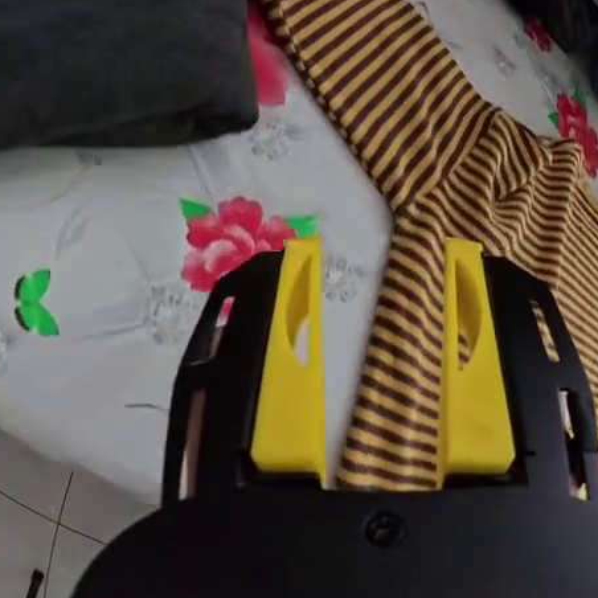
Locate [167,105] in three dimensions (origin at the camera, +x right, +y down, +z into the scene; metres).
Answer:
(-0.085, -0.111, 0.201)

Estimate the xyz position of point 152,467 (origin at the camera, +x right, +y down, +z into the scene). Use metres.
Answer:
(-0.107, 0.119, 0.248)

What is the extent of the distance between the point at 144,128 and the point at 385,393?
26.9 centimetres

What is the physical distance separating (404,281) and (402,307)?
2.3cm

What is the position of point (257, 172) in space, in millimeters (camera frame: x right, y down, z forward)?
(-35, -96, 280)

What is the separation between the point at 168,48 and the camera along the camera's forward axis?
0.189m

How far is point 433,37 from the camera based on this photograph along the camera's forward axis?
0.328m

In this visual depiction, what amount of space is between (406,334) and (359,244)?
87 mm

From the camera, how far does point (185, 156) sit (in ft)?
0.855

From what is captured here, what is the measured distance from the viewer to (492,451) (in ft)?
0.201

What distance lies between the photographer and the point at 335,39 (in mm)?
291

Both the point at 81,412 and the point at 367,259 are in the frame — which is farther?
the point at 367,259

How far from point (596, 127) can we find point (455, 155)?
0.458 m

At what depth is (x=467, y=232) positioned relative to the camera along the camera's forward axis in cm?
33.3

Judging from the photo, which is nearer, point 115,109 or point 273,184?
point 115,109

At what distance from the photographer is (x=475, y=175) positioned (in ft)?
1.101

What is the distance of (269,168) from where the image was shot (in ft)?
0.929

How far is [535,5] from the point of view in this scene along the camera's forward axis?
0.403m

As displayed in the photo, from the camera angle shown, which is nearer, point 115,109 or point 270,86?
point 115,109

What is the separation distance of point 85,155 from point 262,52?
16.8cm

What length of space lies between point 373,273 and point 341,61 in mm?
199
